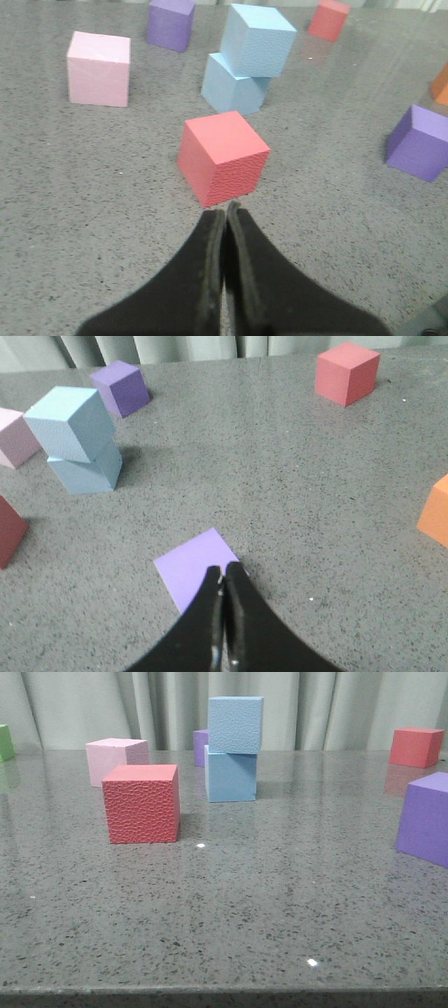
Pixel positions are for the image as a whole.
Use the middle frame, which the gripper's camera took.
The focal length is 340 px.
Tell me how far it is between point [98, 523] and the purple cube at [193, 567].
(A) 7 inches
(B) 14 inches
A
Estimate the distance from the camera to the purple cube at [193, 567].
(A) 11 inches
(B) 18 inches
A
what is distance of point [165, 413] to the camera
(A) 43 inches
(B) 22 inches
B
Point [382, 373] is how far from the camera?
(A) 11 inches
(B) 22 inches
(C) 15 inches
B
please estimate depth for point [120, 495]
(A) 17 inches
(B) 41 inches
(C) 27 inches
(D) 11 inches
A
